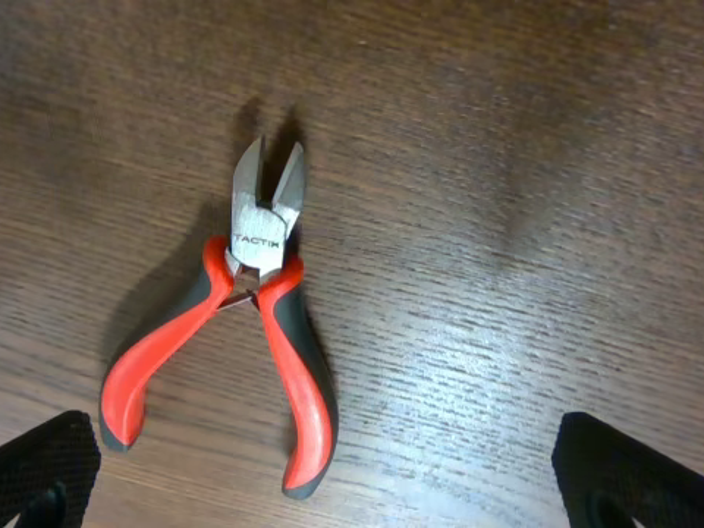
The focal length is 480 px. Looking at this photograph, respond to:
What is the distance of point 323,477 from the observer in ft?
0.47

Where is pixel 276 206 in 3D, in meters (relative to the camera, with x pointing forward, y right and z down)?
(0.103, -0.017, -0.013)

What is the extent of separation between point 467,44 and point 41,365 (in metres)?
0.15

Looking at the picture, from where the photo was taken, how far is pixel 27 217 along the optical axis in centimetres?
11.9

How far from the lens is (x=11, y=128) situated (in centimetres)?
10.8

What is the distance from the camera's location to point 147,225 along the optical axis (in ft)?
0.39

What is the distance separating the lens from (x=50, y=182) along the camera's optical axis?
0.11 meters

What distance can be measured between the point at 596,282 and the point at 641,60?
50mm

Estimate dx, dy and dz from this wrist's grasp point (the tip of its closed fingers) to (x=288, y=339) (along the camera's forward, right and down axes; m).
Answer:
(0.022, -0.010, -0.016)

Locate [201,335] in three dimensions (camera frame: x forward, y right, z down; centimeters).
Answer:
(13.4, -4.3, 2.0)

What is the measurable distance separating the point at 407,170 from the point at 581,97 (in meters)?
0.04

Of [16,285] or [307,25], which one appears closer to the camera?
[307,25]

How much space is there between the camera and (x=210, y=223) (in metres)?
0.12

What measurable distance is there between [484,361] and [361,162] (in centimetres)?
6.4

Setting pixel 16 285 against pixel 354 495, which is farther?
pixel 354 495

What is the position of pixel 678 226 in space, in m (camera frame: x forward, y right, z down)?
(0.110, 0.073, -0.008)

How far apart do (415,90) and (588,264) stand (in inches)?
2.30

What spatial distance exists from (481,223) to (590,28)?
43 mm

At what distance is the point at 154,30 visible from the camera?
96mm

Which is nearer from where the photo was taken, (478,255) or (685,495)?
(685,495)

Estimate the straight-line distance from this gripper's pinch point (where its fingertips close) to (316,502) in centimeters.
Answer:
8.6

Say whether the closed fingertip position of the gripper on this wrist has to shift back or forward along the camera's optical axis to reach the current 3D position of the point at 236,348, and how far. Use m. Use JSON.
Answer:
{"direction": "forward", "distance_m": 0.040}

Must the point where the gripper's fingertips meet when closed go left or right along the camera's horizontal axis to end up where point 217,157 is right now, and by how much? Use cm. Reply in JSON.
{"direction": "left", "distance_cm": 2.5}

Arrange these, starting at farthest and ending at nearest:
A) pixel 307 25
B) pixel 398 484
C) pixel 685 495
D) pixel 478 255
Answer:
1. pixel 398 484
2. pixel 478 255
3. pixel 307 25
4. pixel 685 495

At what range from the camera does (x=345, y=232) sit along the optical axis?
11.6 cm

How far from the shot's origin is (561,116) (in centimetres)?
10.0

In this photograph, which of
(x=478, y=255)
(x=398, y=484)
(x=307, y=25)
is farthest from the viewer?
(x=398, y=484)
